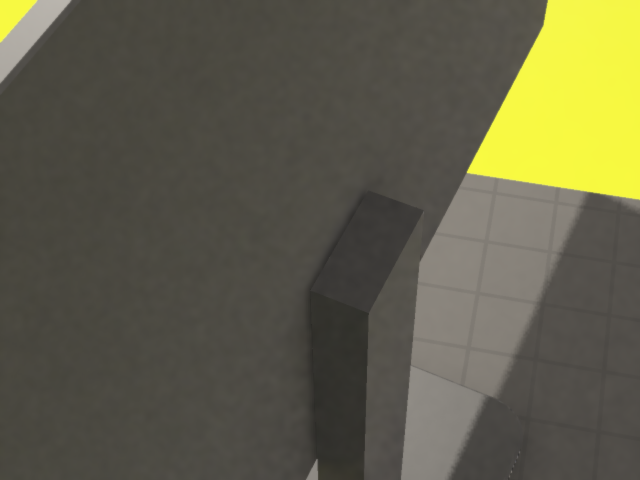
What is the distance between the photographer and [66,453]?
31.8 cm

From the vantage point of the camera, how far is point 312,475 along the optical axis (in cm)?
72.3

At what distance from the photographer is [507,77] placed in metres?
0.722

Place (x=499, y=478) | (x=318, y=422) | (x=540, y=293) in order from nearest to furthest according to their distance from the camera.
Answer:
1. (x=318, y=422)
2. (x=499, y=478)
3. (x=540, y=293)

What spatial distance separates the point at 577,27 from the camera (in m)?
1.877

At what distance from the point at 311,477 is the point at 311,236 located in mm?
301

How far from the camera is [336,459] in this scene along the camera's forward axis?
1.923 ft

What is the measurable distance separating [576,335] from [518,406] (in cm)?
6.7

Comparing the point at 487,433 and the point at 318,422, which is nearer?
the point at 318,422

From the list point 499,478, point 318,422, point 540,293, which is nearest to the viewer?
point 318,422

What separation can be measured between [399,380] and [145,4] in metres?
0.344

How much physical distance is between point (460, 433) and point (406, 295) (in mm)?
235

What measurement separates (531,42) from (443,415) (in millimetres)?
237

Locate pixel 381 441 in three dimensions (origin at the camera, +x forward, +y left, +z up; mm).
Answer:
(598, -30, -99)

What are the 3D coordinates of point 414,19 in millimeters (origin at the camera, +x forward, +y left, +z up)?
(485, -38, 88)

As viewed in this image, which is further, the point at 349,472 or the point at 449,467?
the point at 449,467

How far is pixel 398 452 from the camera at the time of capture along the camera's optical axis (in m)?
0.661

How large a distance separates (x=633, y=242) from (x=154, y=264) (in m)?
0.567

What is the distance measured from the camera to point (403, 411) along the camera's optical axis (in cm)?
62.8

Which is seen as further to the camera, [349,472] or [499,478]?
[499,478]

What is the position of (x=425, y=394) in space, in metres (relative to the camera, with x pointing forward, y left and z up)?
(0.754, -0.065, -0.095)

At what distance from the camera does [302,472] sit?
0.583 m

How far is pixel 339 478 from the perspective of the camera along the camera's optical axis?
60.2 cm
